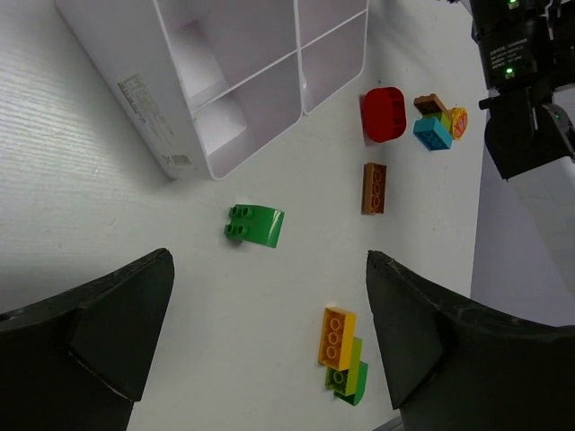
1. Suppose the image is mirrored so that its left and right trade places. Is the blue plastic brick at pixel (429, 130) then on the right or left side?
Left.
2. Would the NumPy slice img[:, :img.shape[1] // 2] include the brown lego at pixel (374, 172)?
No.
